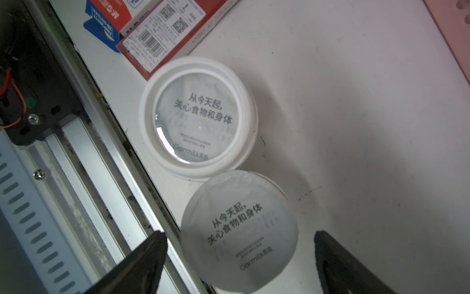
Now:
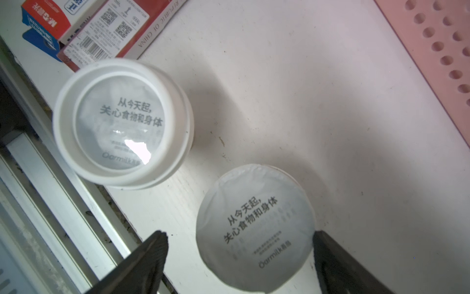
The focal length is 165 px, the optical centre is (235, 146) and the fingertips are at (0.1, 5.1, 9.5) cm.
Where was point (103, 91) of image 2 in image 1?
[178, 85]
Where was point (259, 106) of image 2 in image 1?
[302, 110]
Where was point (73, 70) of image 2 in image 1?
[130, 61]
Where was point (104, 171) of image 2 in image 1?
[179, 162]
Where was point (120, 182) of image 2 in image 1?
[192, 174]
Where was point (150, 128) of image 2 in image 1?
[220, 125]
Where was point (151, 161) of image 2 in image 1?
[226, 157]
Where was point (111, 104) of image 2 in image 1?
[183, 99]
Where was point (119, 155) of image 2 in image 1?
[187, 147]
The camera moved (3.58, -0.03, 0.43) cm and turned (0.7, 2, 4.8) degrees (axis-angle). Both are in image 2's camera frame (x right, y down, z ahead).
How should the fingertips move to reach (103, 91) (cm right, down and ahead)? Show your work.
Same point in image 1: (178, 85)
Lens distortion: small
Without the rotation = (178, 85) rotated by (-0.7, -2, -4.8) degrees = (167, 92)
Disparity in x = 167 − 103 = 64 px
Pixels from centre = 167 − 235 = -68 px
Depth = (focal length × move right − pixels from centre × move ahead) / disparity = (165 × 3.58 − (-68) × 0.43) / 64 = (590.7 − (-29.24)) / 64 = 619.94 / 64 = 9.7 cm
Right of the camera ≈ -7.8 cm
Down from the camera ≈ -3.0 cm
From the fingertips = (right, down, depth) − fingertips = (-7.8, -3.0, 9.7) − (0.1, 5.1, 9.5) = (-7.9, -8.1, 0.2) cm
Between the fingers? no
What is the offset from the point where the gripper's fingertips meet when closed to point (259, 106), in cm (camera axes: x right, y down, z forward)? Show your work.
Same point in image 1: (302, 110)
Lens distortion: small
Without the rotation = (302, 110) rotated by (-0.7, -2, -4.8) degrees = (292, 107)
Disparity in x = 292 − 259 = 33 px
Pixels from centre = 292 − 235 = 57 px
Depth = (focal length × move right − pixels from centre × move ahead) / disparity = (165 × 3.58 − 57 × 0.43) / 33 = (590.7 − 24.51) / 33 = 566.19 / 33 = 17.2 cm
Right of the camera ≈ 2.5 cm
Down from the camera ≈ -3.8 cm
From the fingertips = (right, down, depth) − fingertips = (2.5, -3.8, 17.2) − (0.1, 5.1, 9.5) = (2.4, -8.9, 7.7) cm
Between the fingers? no
